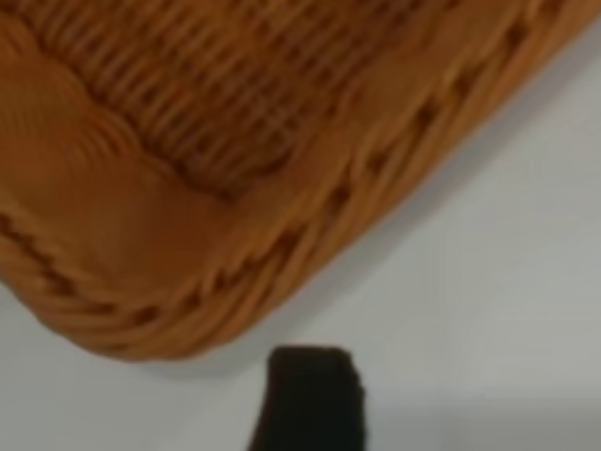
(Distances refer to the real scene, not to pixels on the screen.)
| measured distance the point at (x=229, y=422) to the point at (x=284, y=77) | 0.095 m |
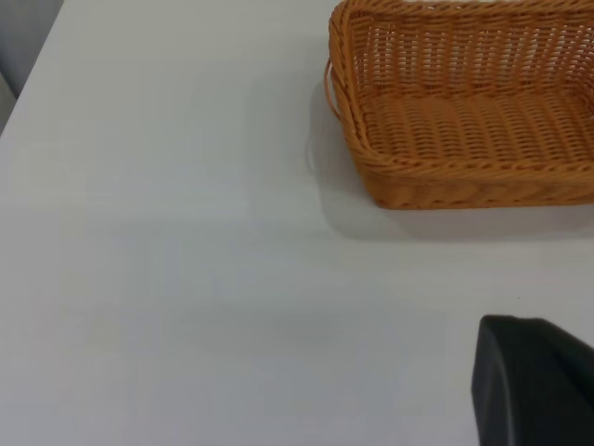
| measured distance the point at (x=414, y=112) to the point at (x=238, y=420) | 0.324 m |
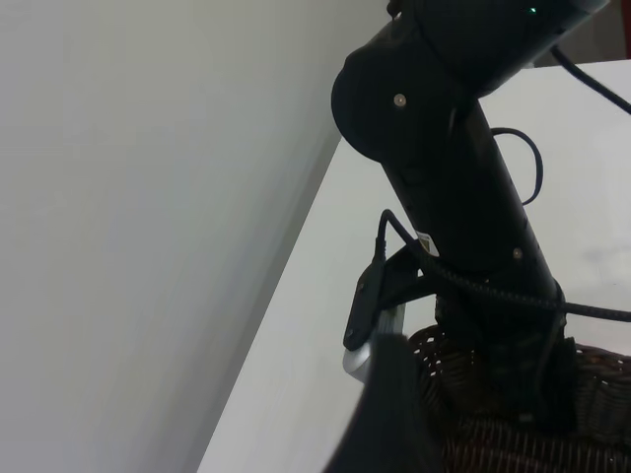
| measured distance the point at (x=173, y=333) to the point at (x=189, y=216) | 0.131 m |
